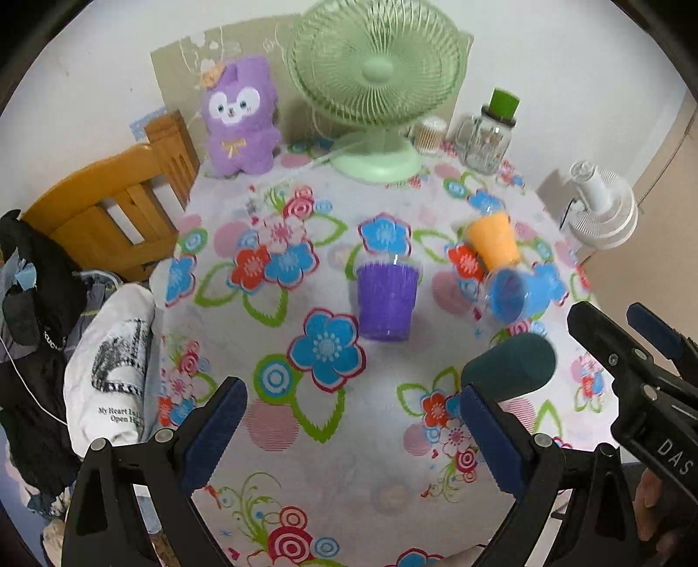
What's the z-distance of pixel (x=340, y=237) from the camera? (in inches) 14.6 in
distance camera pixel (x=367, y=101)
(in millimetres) 262 mm
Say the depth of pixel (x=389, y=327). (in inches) 10.3 in
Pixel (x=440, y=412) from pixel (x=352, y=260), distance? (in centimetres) 22.1 cm
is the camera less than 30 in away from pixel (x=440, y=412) yes
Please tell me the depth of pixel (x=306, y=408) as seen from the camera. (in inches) 10.6 in
